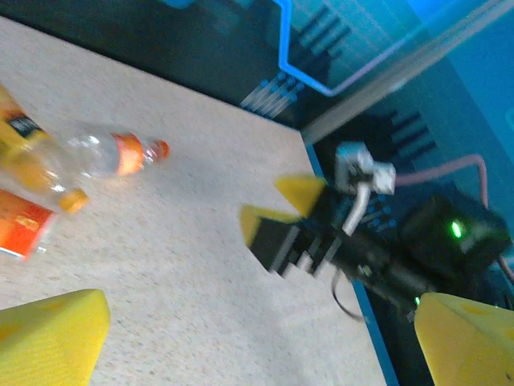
Query: am i left of the orange NFC label at (x=24, y=220)
(yes/no)
Result: no
